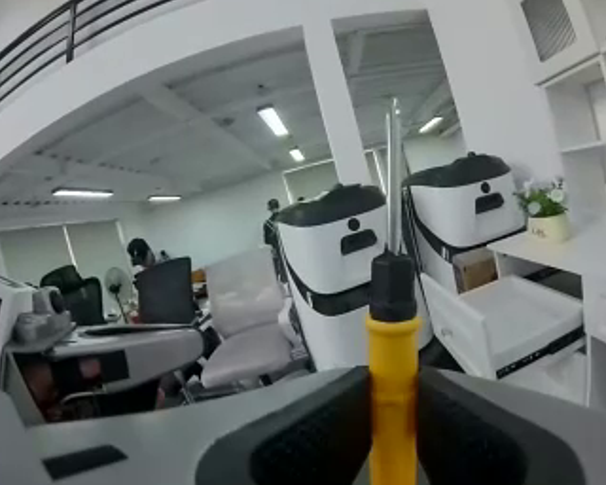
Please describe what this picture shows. The picture shows a gripper holding a yellow-handled tool with a metal shaft in a white office, with two white and black machines, office chairs, desks, people in the background, and a white cabinet bearing a potted plant.
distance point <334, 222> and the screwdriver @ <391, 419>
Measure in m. 1.08
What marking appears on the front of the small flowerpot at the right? Small dark lettering
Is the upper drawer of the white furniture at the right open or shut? Open
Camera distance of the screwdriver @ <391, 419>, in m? 0.09
